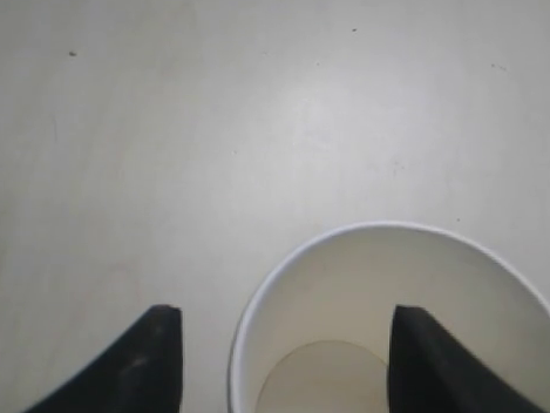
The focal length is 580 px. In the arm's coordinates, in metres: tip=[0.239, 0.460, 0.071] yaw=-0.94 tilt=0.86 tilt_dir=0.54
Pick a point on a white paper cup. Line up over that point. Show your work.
White paper cup: pixel (324, 405)
Spot straight below the gripper: (260, 404)
Gap right in the picture: about 0.021 m
Gap up in the picture: about 0.000 m
Picture right, in the arm's axes = (cos(yaw), sin(yaw)) = (cos(-0.94), sin(-0.94)) = (0.590, -0.808)
Picture up, in the arm's axes = (-sin(yaw), cos(yaw)) = (0.808, 0.590)
Move = gap right * picture right + gap up * picture up = 0.021 * (0.590, -0.808) + 0.000 * (0.808, 0.590) = (0.012, -0.017) m
Target = tip + move = (0.239, 0.460) + (0.012, -0.017) = (0.251, 0.443) m
Distance to move = sqrt(0.012^2 + (-0.017)^2) = 0.021 m
Lined up before moving (within 0.02 m)? 0.021 >= 0.02, so no
